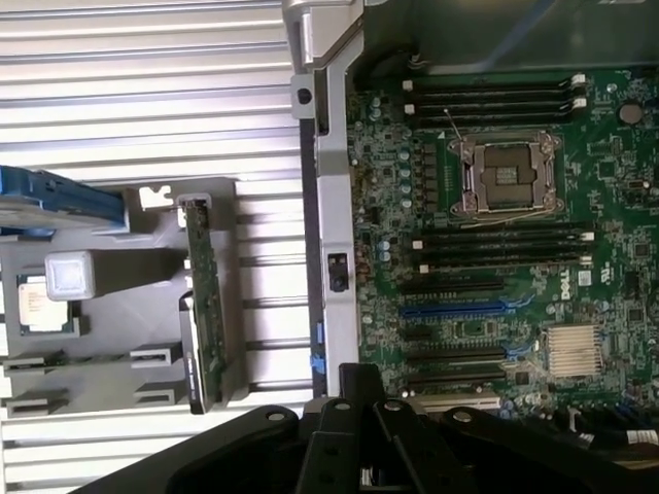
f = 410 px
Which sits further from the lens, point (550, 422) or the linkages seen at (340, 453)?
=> Point (550, 422)
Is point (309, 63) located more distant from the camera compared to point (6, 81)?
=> No
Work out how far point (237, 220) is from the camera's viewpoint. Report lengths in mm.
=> Approximately 377 millimetres
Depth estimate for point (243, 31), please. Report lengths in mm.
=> Approximately 373 millimetres
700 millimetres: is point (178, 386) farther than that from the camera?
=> No
